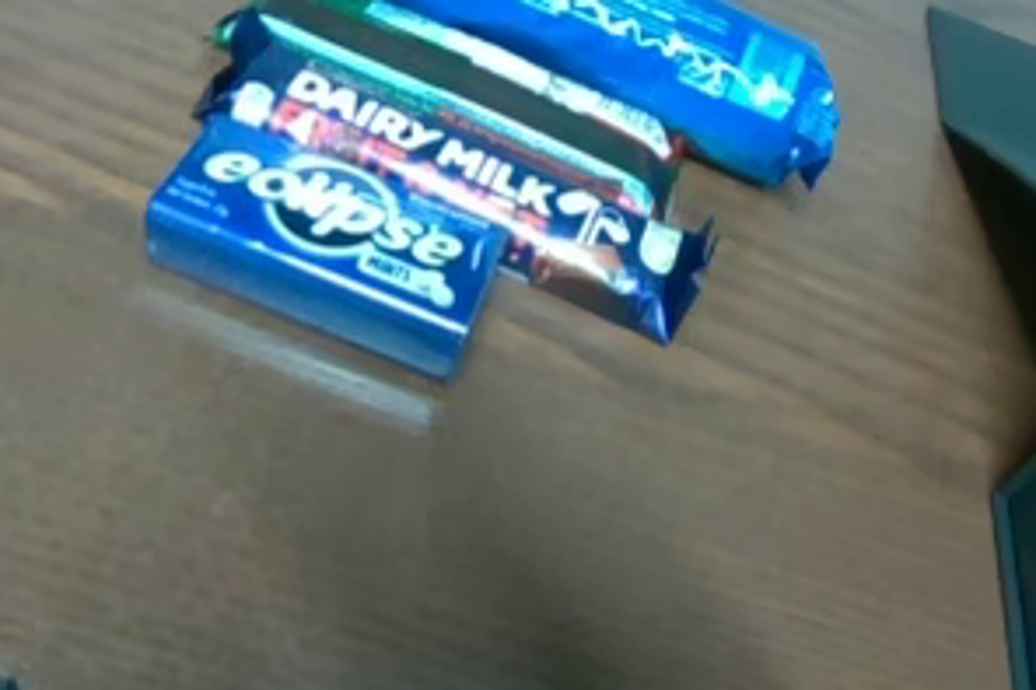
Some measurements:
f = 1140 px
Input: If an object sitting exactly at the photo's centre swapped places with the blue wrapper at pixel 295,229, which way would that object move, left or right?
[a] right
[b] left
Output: b
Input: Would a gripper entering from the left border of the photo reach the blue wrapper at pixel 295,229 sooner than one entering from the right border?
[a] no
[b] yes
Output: b
